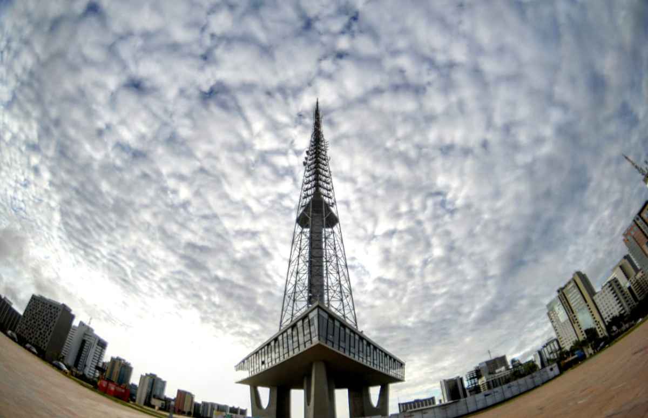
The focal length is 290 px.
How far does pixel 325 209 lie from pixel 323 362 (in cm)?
2877

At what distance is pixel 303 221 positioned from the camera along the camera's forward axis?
2274 inches

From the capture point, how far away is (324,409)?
31.4 meters

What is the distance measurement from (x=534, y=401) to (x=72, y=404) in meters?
21.3

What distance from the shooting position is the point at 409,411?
25.1 m

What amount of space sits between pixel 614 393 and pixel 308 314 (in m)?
27.4

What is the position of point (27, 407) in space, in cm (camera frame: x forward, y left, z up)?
(754, 766, -514)

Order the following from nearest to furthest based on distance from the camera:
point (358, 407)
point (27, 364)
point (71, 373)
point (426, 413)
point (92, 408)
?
point (92, 408), point (27, 364), point (426, 413), point (71, 373), point (358, 407)

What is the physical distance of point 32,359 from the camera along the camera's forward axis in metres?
16.7

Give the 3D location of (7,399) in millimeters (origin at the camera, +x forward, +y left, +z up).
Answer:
(7344, 7979, -4809)

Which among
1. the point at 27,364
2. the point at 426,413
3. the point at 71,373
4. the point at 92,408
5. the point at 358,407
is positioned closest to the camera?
the point at 92,408

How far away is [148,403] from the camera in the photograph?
54.9m

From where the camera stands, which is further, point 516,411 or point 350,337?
point 350,337

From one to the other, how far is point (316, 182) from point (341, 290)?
2085 centimetres

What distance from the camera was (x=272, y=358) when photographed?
123 ft

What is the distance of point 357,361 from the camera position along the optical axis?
35531mm

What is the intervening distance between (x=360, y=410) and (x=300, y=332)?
21.2 m

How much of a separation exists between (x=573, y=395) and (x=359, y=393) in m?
40.8

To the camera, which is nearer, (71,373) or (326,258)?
(71,373)

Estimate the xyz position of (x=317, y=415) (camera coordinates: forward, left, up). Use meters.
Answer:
(30.81, 0.71, -21.78)

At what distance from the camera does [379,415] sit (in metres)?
43.5

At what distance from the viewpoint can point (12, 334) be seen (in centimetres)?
2755

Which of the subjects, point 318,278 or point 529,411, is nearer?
point 529,411
